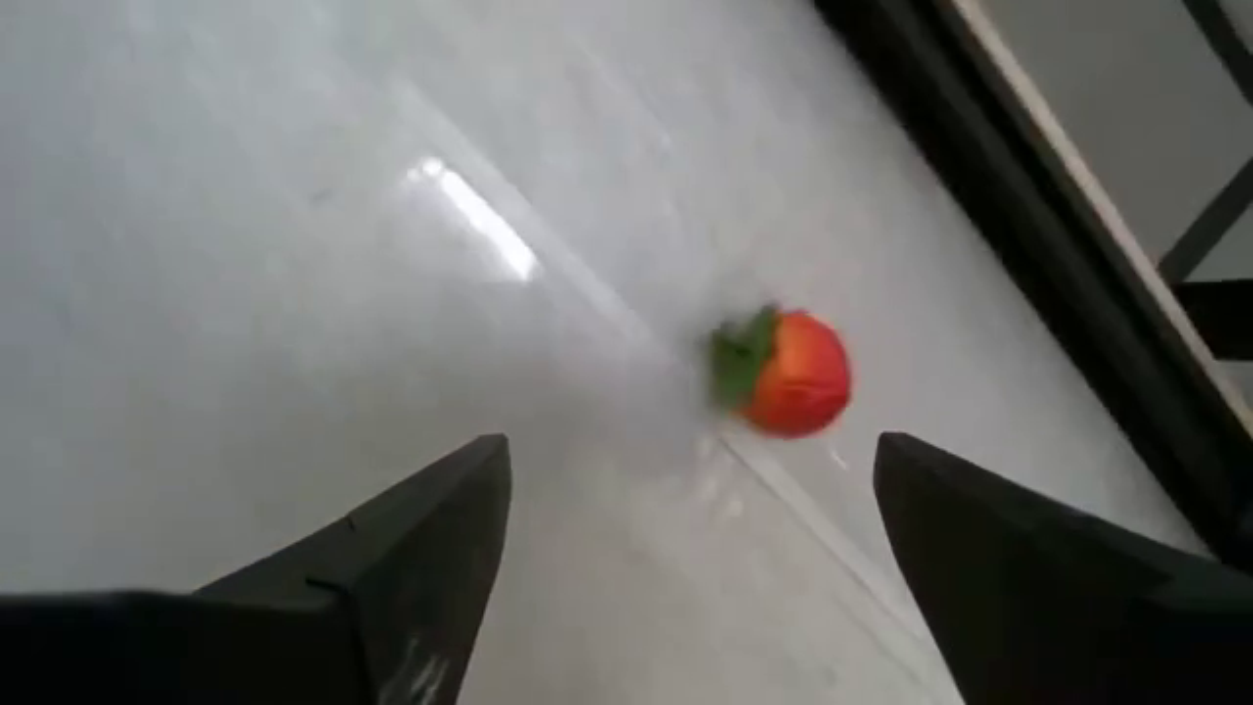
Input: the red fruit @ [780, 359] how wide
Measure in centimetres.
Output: roughly 3.6 cm
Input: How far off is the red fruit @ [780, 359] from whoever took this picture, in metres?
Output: roughly 0.170 m
